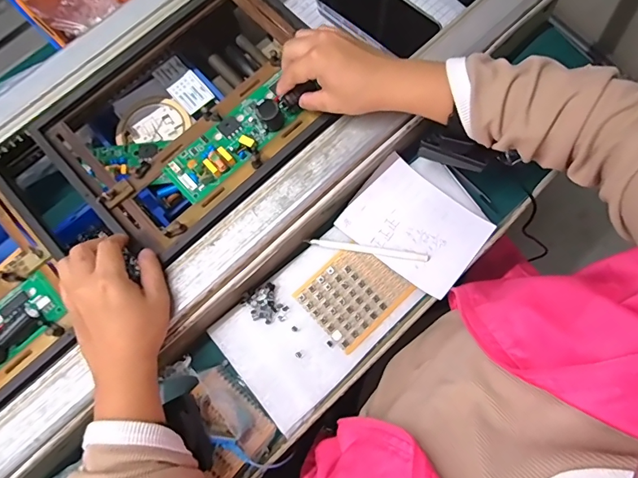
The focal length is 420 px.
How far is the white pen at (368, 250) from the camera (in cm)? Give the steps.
Opposite edges: (306, 241), (429, 258)
Real size across the line of sight: about 13.2 cm
Size in the image = sqrt((429 - 306)^2 + (258 - 241)^2) = 124 px
Depth = focal length * real size / size in the image = 420 * 13.2 / 124 = 44.7 cm
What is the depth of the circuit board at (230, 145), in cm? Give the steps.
Opposite edges: (178, 189), (294, 93)
Real size across the line of sight: about 15.6 cm
Size in the image = sqrt((294 - 178)^2 + (189 - 93)^2) = 151 px
Depth = focal length * real size / size in the image = 420 * 15.6 / 151 = 43.4 cm
